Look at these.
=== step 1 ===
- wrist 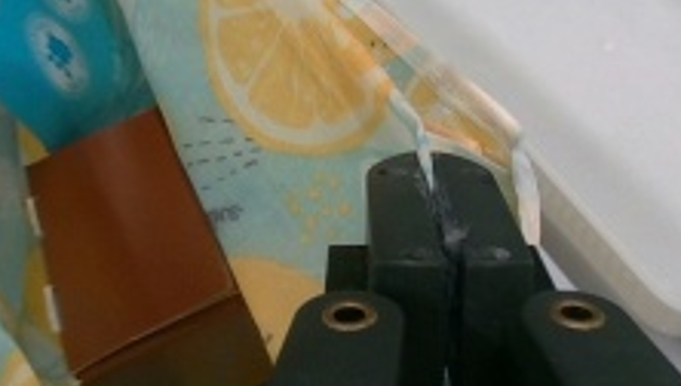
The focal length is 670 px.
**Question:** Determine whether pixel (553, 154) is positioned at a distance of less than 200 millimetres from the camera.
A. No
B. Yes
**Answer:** A

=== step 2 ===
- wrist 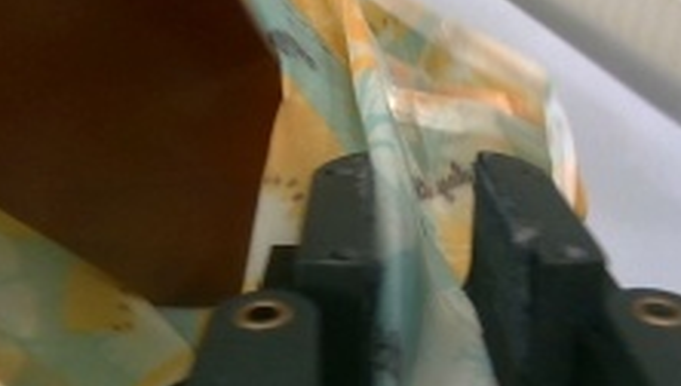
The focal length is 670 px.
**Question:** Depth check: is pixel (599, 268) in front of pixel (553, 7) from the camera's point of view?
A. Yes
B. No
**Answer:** A

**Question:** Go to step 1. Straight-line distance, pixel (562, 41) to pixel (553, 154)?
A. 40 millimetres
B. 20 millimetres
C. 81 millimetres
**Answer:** C

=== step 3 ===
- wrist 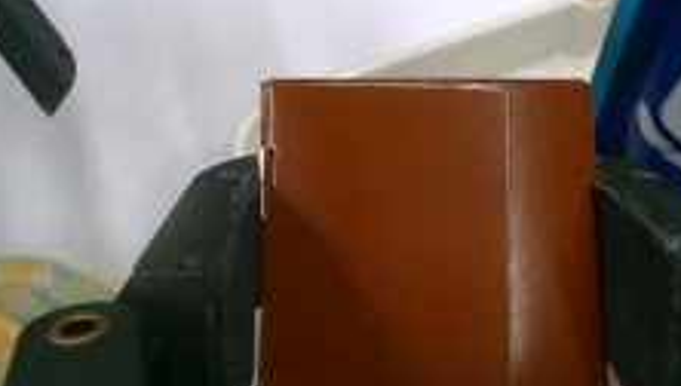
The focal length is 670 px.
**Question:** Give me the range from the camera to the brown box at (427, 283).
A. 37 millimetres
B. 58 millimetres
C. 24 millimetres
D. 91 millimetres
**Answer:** D

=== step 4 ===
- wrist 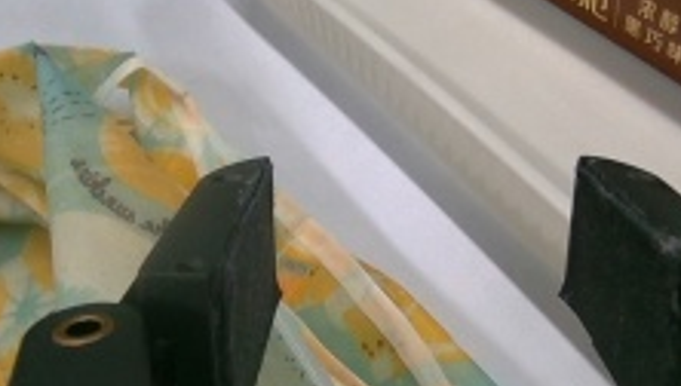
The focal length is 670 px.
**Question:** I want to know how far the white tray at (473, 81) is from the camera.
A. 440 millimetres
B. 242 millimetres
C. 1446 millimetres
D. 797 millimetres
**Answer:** B

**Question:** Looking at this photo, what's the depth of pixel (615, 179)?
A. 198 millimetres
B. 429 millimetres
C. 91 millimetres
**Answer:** C

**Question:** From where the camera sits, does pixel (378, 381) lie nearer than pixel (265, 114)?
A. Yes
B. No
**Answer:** A

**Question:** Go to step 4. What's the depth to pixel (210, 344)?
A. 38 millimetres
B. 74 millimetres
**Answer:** B

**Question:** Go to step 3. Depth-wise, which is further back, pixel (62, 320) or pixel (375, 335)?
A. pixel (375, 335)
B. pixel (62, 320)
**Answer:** A

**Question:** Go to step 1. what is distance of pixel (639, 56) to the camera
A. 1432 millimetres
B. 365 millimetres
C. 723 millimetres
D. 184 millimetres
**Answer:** B

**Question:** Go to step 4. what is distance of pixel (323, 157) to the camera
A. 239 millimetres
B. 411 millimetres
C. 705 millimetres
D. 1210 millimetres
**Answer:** A

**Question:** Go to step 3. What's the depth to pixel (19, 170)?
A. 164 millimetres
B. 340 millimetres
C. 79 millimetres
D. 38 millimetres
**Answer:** B

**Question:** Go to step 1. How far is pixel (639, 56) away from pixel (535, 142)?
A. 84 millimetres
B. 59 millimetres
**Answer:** A

